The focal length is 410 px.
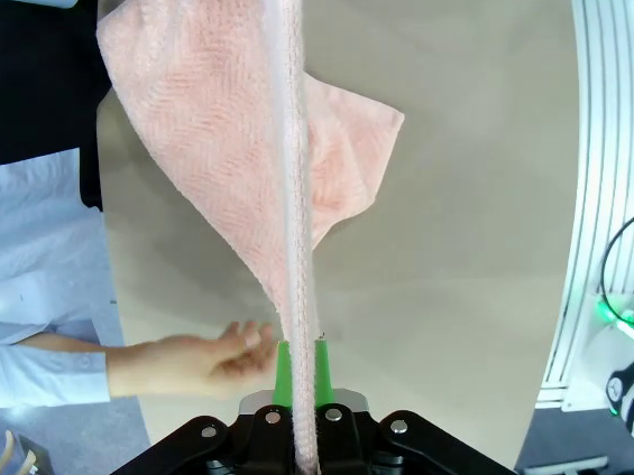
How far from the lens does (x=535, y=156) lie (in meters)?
0.411

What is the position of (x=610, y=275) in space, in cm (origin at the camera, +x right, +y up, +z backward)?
(50.5, -5.8, -56.9)

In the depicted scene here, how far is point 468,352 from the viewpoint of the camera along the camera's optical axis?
1.565ft

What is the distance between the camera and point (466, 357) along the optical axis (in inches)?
18.88

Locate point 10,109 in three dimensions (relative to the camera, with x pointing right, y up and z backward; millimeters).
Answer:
(-332, 145, -339)

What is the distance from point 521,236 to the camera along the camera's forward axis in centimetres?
43.5

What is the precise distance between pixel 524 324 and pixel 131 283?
0.516 m

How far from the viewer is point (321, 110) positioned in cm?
42.6

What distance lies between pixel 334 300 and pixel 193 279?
179 millimetres

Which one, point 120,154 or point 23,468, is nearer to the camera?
point 120,154

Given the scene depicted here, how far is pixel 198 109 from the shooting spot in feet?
1.116

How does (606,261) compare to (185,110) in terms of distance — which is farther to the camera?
(606,261)

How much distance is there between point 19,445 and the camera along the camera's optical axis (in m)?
1.944

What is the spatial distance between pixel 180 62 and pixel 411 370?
1.429 feet

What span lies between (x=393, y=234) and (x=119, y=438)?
77.86 inches

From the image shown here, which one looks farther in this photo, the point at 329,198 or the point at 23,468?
the point at 23,468

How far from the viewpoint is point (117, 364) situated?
36.7cm

